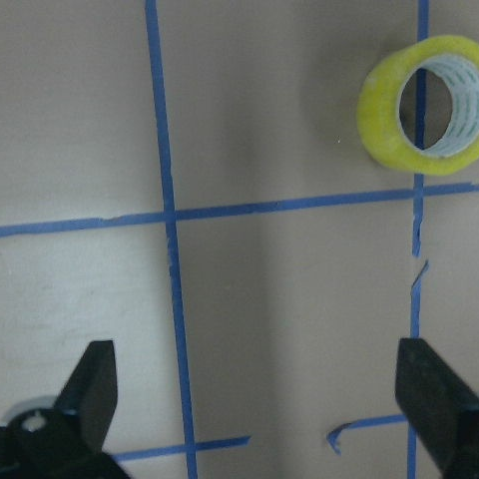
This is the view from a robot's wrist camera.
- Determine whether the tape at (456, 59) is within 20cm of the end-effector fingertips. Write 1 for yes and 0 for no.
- 0
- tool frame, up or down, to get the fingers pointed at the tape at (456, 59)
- up
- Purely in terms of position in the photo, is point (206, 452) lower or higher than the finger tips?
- lower
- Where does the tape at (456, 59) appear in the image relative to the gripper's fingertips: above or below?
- above
